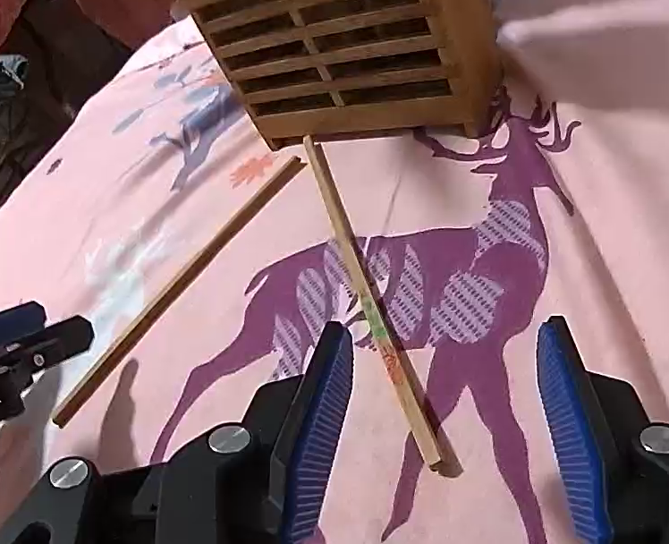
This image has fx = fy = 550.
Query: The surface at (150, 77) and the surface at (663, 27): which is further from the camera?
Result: The surface at (150, 77).
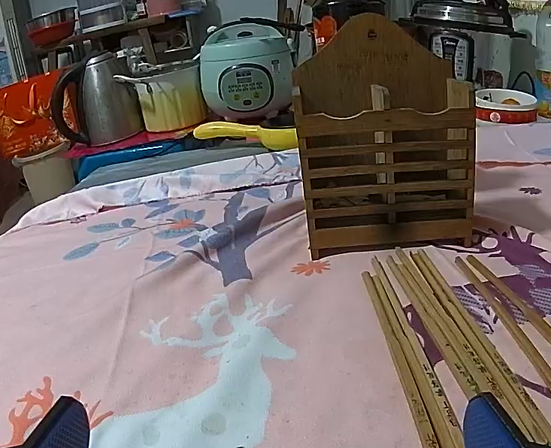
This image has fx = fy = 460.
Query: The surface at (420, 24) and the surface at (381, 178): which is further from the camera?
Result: The surface at (420, 24).
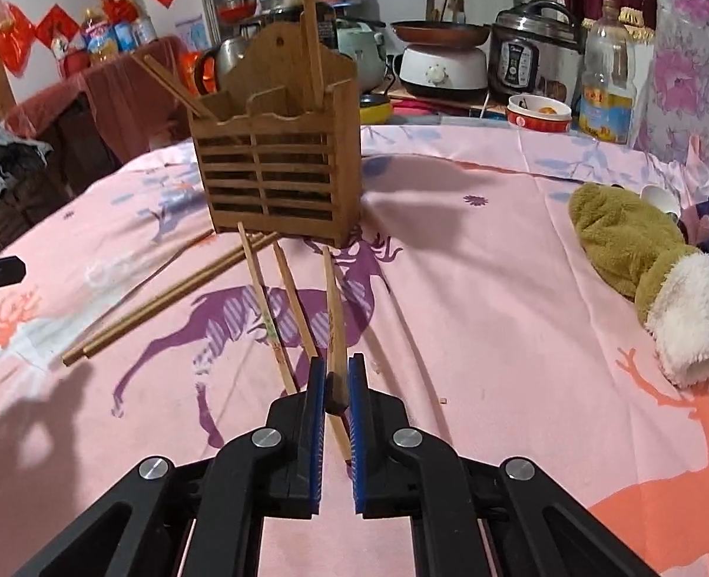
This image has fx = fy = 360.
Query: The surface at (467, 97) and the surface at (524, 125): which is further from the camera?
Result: The surface at (467, 97).
